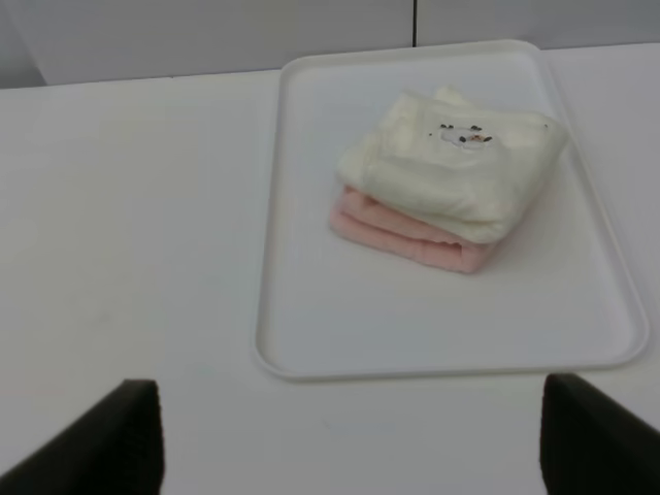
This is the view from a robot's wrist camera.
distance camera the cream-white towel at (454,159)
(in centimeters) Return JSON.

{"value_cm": 44.5}

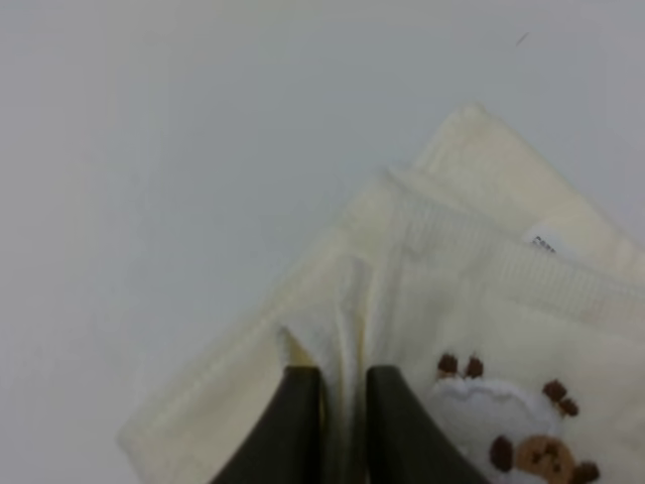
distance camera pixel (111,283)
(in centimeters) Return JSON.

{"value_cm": 18.1}

